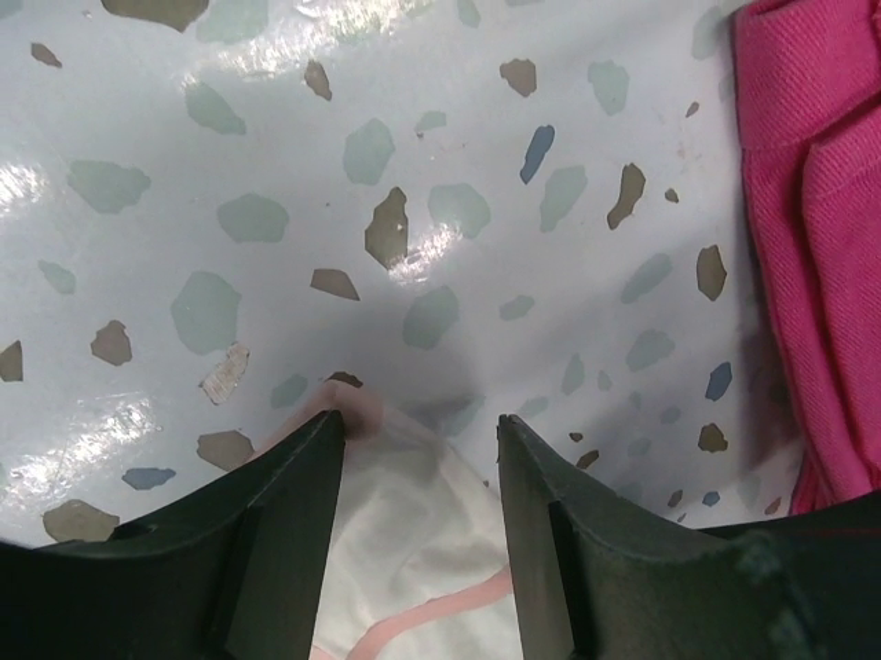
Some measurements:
To line the magenta cloth @ (805, 54) up with the gripper, the robot's other arm would have to move it in this image to the left.
Carrying the fabric @ (417, 576) to the magenta cloth @ (805, 54) means a horizontal move to the right in the frame.
Vertical direction in the photo, the magenta cloth @ (805, 54) to the fabric @ (417, 576): down.
